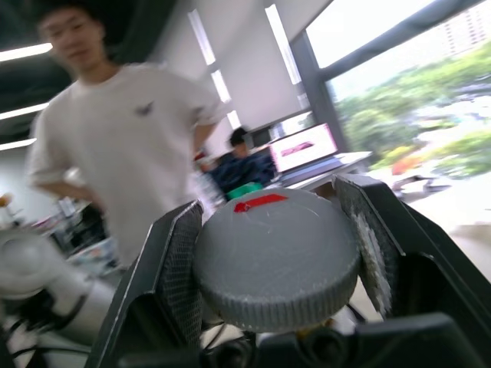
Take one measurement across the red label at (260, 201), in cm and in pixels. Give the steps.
Actual size ≈ 1.7 cm
Endpoints: (234, 209), (282, 196)
Size in pixels = √((282 − 234)² + (209 − 196)²) = 50 px
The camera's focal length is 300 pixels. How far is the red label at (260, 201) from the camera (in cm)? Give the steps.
Distance from the camera = focal length × actual size ÷ size in pixels = 300 × 1.7 ÷ 50 = 10.2 cm
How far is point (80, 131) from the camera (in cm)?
94.7
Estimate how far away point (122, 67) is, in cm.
98.5
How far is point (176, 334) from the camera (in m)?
0.067
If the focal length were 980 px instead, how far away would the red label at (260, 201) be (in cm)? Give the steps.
Distance from the camera = focal length × actual size ÷ size in pixels = 980 × 1.7 ÷ 50 = 33.3 cm
